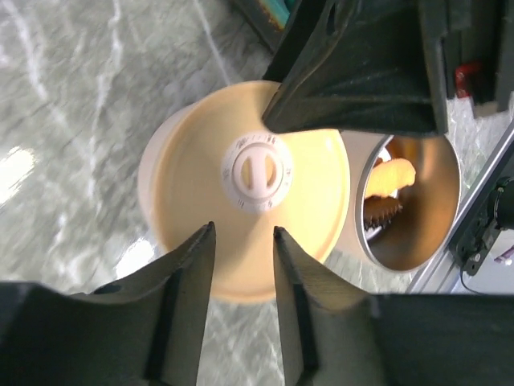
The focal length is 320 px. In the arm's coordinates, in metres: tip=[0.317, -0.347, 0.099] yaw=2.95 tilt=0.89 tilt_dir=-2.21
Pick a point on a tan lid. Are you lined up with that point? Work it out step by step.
Tan lid: at (238, 176)
Going straight down, the gripper lands at: (232, 227)
Offset right in the picture: about 0.003 m
Offset up in the picture: about 0.026 m
Picture right, in the arm's axes = (cos(yaw), sin(yaw)) = (cos(2.95), sin(2.95)) = (-0.982, 0.190)
Picture up, in the arm's axes = (-sin(yaw), cos(yaw)) = (-0.190, -0.982)
Move = offset right * picture right + offset up * picture up = 0.003 * (-0.982, 0.190) + 0.026 * (-0.190, -0.982) = (-0.008, -0.025) m
Goal = tip + move = (0.317, -0.347) + (-0.008, -0.025) = (0.309, -0.372) m
Distance to move = sqrt((-0.008)^2 + (-0.025)^2) = 0.026 m
Lined up (within 0.02 m)? 0.026 >= 0.02, so no
